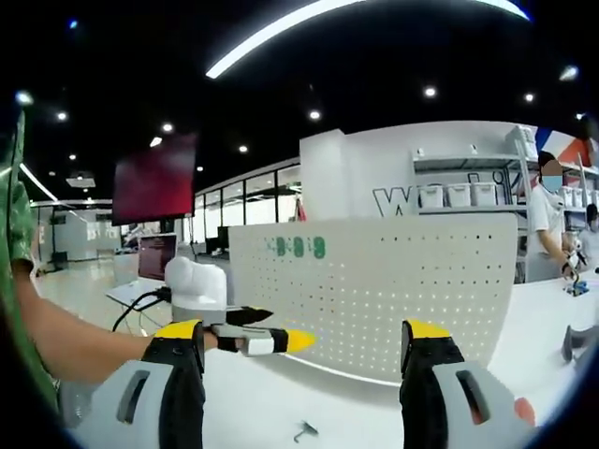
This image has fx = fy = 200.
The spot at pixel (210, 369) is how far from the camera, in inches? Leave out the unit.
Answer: 15.1
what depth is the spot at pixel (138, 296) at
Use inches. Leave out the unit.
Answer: 23.0
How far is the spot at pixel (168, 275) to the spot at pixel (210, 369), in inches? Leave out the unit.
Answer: 15.5
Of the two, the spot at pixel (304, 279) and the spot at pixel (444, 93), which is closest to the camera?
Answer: spot at pixel (304, 279)
